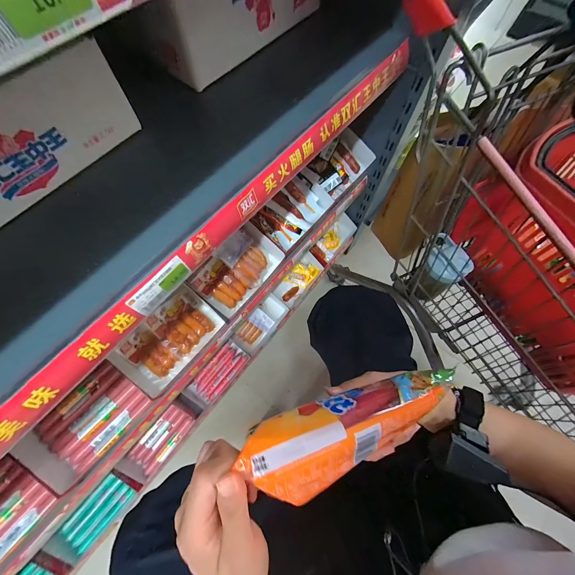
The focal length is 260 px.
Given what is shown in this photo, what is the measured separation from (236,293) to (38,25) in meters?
0.484

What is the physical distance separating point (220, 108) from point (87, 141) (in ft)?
0.714

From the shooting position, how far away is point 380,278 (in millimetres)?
872

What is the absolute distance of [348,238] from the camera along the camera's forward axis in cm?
97.7

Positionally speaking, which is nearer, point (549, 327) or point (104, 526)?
point (549, 327)

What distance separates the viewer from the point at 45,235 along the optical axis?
13.77 inches

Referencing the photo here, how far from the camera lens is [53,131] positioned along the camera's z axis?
0.311 metres

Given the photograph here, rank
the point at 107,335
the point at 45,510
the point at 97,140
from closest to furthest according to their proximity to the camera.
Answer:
the point at 107,335, the point at 97,140, the point at 45,510

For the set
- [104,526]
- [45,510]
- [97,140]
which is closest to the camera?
[97,140]

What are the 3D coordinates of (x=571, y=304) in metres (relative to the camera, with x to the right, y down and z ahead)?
(0.467, 0.029, 0.424)

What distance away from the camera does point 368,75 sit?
41.1 centimetres

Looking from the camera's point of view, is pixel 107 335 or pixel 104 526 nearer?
pixel 107 335

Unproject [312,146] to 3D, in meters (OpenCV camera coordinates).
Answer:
(0.040, -0.221, 0.405)

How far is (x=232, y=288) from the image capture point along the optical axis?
583mm

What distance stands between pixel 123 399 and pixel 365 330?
520 mm

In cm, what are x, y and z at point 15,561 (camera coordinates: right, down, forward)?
(-48.1, 48.5, 45.6)

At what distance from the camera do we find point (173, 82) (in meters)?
0.390

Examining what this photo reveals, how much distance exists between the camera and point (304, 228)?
664mm

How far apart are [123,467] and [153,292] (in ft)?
2.146

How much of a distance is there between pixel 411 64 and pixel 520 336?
1.954 feet

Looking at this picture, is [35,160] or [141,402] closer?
[35,160]

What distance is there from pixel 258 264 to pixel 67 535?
79.8cm

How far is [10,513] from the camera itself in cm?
44.9
